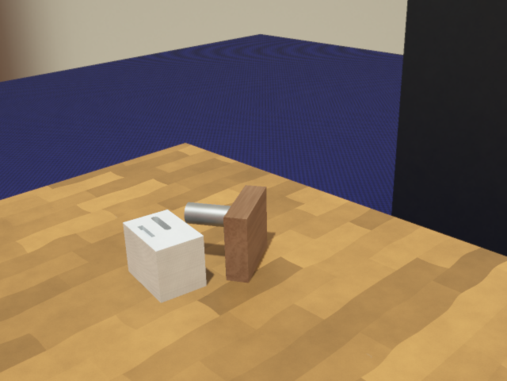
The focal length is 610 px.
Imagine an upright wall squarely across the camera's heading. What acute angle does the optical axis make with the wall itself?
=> 67 degrees
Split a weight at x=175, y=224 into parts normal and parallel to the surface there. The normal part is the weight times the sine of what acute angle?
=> 89 degrees
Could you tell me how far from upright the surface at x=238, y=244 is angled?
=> 0 degrees
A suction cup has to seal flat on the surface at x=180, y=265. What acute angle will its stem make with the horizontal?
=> 0 degrees
